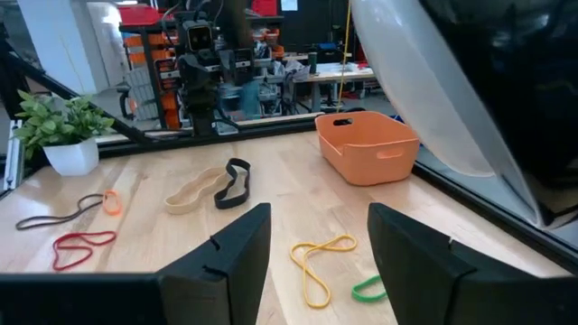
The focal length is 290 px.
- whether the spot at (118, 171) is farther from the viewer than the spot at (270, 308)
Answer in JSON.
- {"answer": true}
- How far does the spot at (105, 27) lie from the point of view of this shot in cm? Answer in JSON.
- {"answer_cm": 442}
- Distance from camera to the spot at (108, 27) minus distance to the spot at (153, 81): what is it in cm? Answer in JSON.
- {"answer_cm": 217}
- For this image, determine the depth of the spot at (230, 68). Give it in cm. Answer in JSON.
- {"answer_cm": 54}
